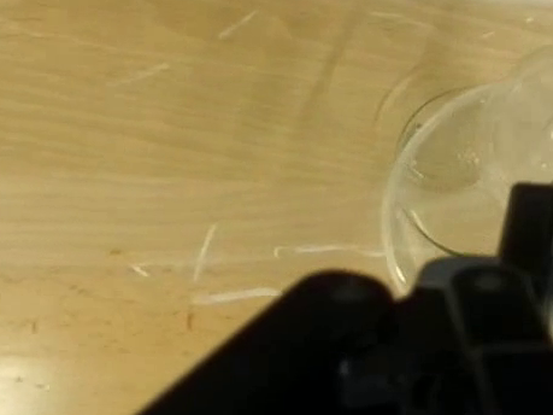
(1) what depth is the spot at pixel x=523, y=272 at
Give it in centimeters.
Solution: ~13.3 cm
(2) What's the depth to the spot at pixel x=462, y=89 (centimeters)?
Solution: ~37.6 cm
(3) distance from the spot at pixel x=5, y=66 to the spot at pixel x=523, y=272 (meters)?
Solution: ~0.284 m
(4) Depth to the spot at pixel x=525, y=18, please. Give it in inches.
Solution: ~14.4 in
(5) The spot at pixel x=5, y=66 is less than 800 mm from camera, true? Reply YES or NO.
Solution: YES
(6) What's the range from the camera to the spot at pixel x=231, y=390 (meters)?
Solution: ~0.108 m
